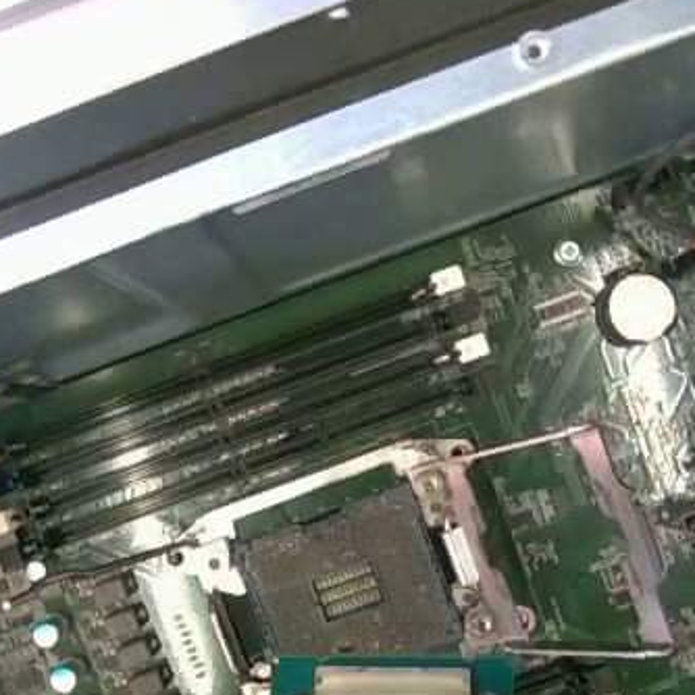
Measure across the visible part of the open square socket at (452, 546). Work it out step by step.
Actual size ≈ 14.7 cm
Endpoints: (183, 555), (653, 540)
Apparent size = √((653 - 183)² + (555 - 540)²) = 470 px
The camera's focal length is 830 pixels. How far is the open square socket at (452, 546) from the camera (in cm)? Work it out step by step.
Distance from the camera = focal length × actual size / apparent size = 830 × 14.7 / 470 = 26.0 cm
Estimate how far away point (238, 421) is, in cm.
25.6
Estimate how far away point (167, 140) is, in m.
0.105
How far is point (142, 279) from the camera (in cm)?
17.2
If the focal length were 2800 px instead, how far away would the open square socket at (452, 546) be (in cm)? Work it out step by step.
Distance from the camera = focal length × actual size / apparent size = 2800 × 14.7 / 470 = 87.6 cm
